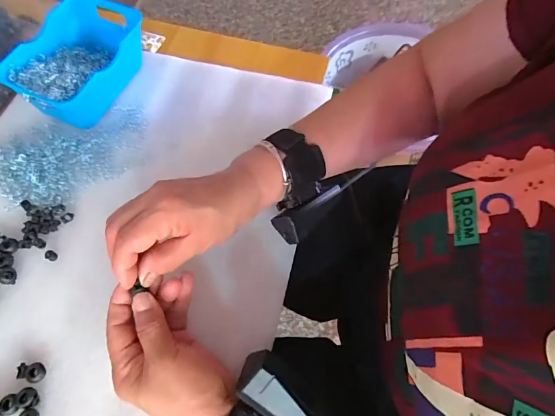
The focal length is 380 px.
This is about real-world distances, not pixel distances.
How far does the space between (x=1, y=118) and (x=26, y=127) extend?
0.127ft

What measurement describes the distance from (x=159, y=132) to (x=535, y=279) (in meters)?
0.366

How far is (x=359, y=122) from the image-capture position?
0.343m

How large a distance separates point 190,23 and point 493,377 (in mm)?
1319

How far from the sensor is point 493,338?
190 millimetres

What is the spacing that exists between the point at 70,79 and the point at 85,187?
0.117 metres

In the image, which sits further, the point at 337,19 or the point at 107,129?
the point at 337,19

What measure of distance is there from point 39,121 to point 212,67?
0.216m

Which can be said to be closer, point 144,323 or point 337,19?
point 144,323

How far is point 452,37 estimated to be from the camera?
323mm

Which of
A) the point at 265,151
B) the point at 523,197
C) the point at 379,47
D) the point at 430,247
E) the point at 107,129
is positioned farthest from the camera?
the point at 379,47

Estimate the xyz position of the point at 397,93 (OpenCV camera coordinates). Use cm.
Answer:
(10.3, -10.2, 34.2)

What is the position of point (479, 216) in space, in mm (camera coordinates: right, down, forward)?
(105, 4, 215)

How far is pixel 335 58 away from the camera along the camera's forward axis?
2.598 feet

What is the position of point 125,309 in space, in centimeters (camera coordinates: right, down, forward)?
(-12.2, 8.0, 29.7)

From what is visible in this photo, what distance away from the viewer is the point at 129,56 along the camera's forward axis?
41.5 centimetres

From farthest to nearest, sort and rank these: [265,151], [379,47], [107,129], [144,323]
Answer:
[379,47]
[107,129]
[265,151]
[144,323]

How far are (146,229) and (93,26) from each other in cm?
32.2

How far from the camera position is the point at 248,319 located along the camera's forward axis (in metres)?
0.356

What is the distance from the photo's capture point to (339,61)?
0.801m

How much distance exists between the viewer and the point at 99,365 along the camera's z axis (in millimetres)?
323

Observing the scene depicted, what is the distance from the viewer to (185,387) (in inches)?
10.49
